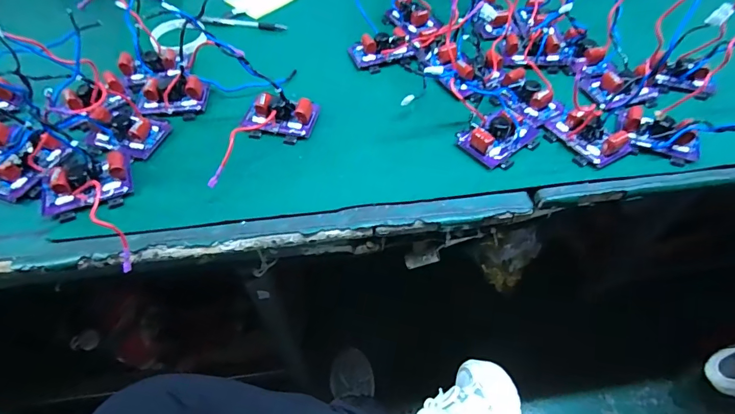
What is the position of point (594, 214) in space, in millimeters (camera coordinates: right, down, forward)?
(602, 21, 1083)

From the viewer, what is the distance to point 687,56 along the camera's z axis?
60.5cm

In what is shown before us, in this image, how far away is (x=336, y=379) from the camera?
1011mm

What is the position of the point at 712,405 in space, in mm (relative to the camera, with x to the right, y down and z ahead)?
(860, 493, 1019)

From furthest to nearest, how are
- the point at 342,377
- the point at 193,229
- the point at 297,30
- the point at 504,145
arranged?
the point at 342,377 > the point at 297,30 > the point at 504,145 > the point at 193,229

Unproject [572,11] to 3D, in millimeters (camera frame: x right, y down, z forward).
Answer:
(334, -318, 665)

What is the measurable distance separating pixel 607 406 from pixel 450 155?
2.918 feet

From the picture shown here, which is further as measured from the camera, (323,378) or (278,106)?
(323,378)

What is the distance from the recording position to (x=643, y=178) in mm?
503

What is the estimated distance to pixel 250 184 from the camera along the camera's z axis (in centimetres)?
51.2

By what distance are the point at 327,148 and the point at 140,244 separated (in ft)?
0.829

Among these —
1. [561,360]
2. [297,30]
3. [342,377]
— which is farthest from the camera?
[561,360]

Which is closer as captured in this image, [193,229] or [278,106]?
[193,229]

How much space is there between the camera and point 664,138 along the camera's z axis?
518 millimetres

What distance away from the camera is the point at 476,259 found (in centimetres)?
121.5

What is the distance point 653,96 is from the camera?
59.5 cm

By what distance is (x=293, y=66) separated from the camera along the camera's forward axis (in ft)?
2.128

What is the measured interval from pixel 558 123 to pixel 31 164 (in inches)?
26.65

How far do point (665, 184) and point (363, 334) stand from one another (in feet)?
2.796

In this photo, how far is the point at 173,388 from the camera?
1.433 ft

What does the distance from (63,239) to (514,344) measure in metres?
1.107

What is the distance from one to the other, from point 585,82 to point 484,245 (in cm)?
65.5

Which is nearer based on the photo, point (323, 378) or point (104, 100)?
point (104, 100)
